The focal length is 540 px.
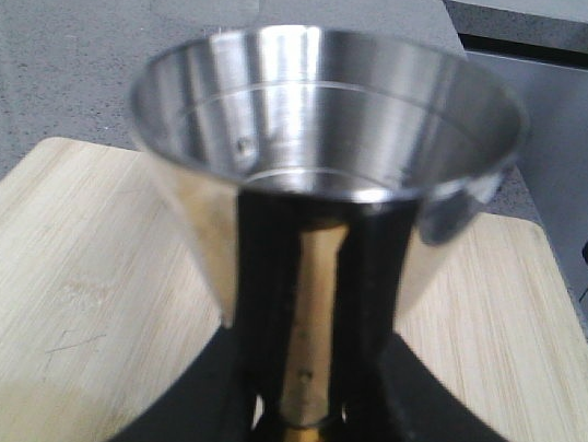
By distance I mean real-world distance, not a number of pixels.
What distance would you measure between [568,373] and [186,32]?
0.409m

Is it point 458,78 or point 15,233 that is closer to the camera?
point 458,78

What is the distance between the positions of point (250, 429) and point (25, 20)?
1.541ft

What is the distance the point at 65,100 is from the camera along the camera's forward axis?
368mm

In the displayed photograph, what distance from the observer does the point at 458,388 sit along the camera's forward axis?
21.1cm

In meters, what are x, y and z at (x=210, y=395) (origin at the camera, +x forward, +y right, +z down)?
(0.076, -0.011, 0.024)

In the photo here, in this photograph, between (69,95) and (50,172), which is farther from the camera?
(69,95)

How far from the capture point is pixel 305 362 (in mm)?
82

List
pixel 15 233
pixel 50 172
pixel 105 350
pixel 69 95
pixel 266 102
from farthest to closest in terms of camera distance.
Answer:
pixel 69 95, pixel 50 172, pixel 15 233, pixel 105 350, pixel 266 102

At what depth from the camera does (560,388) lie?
0.216m

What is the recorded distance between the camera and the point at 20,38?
1.402ft

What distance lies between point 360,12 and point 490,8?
20.5 cm

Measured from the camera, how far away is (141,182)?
0.929ft

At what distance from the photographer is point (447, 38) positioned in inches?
22.55

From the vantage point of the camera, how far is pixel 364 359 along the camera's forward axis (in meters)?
0.083

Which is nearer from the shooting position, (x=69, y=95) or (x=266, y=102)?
(x=266, y=102)

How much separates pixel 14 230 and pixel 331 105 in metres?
0.183

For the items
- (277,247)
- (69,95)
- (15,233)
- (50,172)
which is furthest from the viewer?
(69,95)

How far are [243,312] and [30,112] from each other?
329mm

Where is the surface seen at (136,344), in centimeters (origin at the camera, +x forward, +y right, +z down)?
(20.9, -5.9, 4.6)

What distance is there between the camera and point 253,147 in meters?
0.123

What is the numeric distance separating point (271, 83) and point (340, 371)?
6.5 centimetres

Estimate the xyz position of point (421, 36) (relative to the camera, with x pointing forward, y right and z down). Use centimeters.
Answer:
(56.7, 13.7, -19.8)
